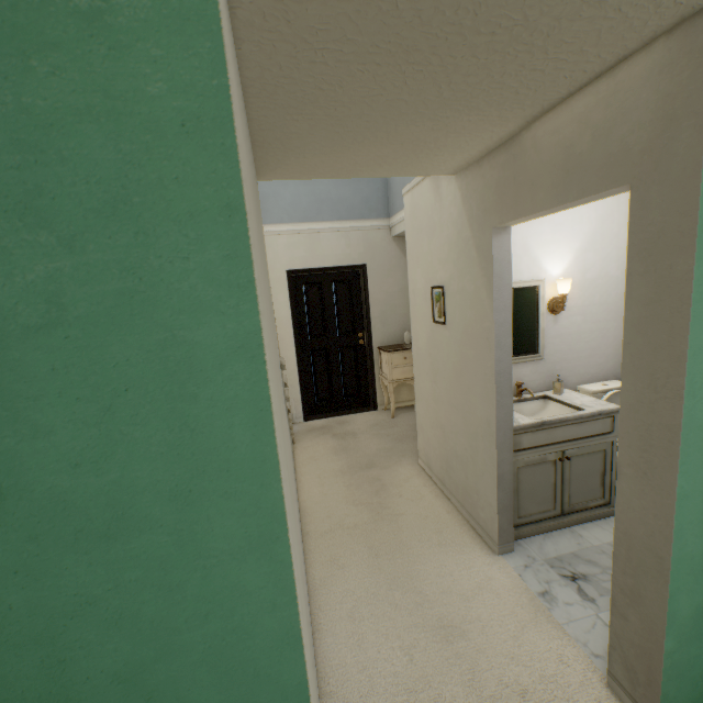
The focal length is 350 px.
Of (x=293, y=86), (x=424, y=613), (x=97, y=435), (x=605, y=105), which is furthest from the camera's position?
(x=424, y=613)

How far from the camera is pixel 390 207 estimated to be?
4844 mm

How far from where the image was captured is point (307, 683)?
706 mm

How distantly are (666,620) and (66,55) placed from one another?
7.23 ft

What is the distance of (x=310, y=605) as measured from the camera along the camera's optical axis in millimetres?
2096

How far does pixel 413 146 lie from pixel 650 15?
945 millimetres

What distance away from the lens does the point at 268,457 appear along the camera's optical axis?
2.03 ft

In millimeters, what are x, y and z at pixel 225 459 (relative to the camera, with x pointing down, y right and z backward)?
(186, -216, -604)

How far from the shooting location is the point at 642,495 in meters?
1.30

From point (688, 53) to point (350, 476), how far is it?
134 inches

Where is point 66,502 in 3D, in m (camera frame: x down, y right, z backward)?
(0.24, -0.45, -0.56)

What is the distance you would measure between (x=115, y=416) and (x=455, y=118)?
1650 mm

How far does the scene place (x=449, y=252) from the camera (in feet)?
8.17

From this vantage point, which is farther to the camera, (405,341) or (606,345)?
(405,341)

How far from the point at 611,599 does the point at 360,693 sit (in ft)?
3.90

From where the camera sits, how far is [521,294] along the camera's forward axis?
2.76 meters

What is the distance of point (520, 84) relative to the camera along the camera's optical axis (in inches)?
49.9

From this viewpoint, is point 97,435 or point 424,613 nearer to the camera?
point 97,435

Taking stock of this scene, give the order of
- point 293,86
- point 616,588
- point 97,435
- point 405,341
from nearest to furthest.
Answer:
point 97,435 → point 293,86 → point 616,588 → point 405,341

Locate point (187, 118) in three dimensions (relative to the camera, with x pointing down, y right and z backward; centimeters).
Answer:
(-34, -24, -52)

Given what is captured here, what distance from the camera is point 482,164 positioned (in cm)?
200

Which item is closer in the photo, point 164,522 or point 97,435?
point 97,435

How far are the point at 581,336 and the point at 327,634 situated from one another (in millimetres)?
2828
